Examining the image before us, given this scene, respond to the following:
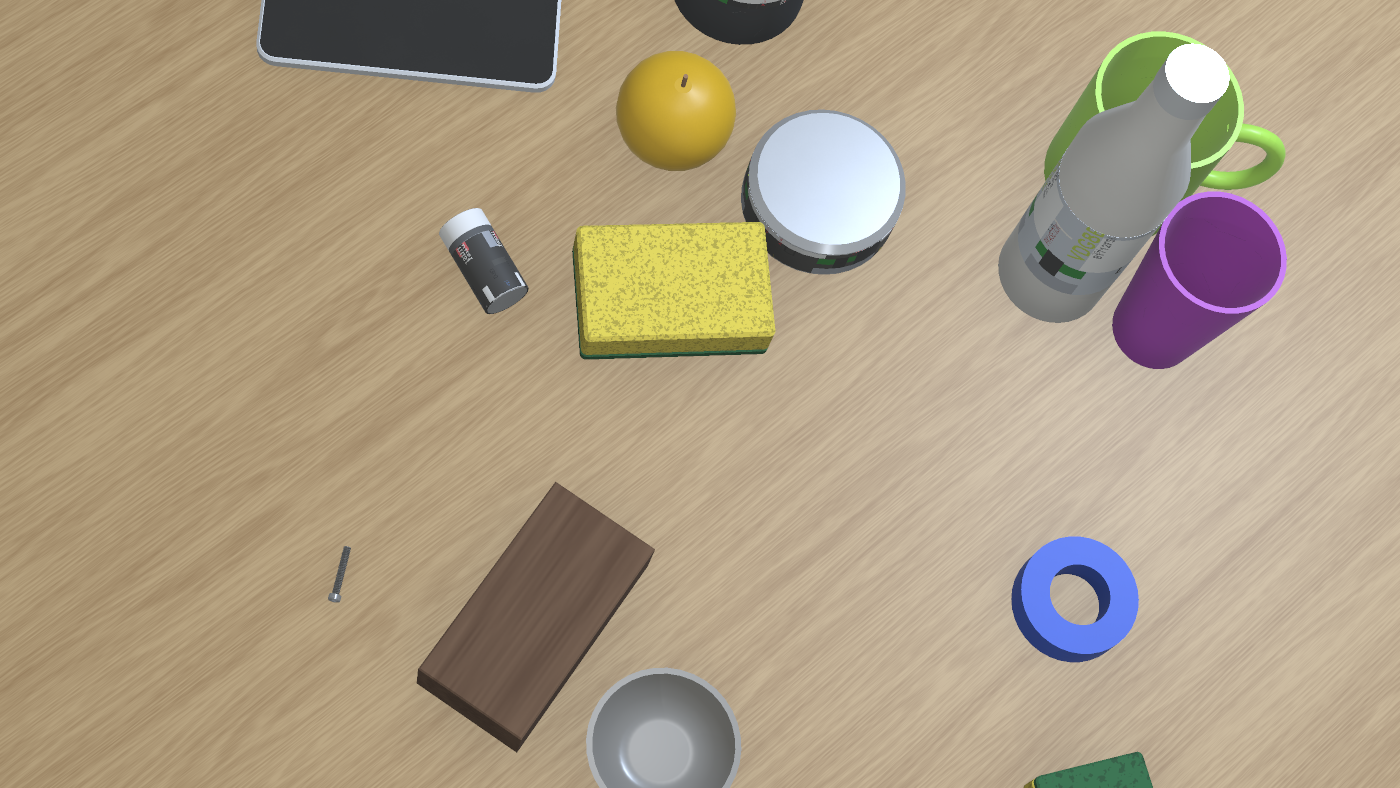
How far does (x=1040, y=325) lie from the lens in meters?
1.214

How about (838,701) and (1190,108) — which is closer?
(1190,108)

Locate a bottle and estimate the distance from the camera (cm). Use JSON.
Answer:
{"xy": [1110, 191], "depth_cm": 107.9}

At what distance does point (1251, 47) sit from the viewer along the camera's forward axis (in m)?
1.294

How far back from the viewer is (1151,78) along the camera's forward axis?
1219 millimetres

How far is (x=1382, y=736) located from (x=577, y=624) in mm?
425

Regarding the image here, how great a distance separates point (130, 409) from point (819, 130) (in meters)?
0.387

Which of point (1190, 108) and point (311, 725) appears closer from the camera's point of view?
point (1190, 108)

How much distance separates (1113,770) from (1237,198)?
11.60 inches

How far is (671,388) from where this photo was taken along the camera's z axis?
1.172 metres

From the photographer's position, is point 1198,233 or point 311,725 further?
point 1198,233

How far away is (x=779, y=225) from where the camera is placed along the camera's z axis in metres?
1.175

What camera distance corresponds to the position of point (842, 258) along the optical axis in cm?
118.3

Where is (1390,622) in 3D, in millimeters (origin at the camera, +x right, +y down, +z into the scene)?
(365, 121, 1184)

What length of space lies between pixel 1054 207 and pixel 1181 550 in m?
0.200

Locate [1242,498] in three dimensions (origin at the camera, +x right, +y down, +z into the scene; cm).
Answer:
(29.0, 5.6, 119.6)

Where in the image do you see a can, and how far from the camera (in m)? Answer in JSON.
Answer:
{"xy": [823, 191], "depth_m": 1.184}

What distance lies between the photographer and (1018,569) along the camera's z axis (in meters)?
1.165

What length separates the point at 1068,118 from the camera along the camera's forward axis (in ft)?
3.979
